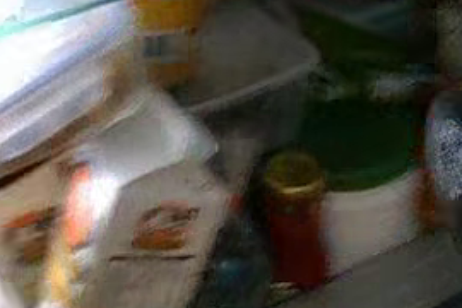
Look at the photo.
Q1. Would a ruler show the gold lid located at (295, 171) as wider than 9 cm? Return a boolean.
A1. false

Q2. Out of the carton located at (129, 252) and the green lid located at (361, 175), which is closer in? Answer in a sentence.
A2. Between the carton located at (129, 252) and the green lid located at (361, 175), the lens is nearest to the carton.

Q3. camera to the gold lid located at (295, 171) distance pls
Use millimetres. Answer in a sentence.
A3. From the viewpoint of this photo, the gold lid located at (295, 171) is 437 mm away.

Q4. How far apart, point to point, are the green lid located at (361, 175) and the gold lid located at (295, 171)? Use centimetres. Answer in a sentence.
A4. Taking depth into account, the green lid located at (361, 175) and the gold lid located at (295, 171) are 5.0 cm apart.

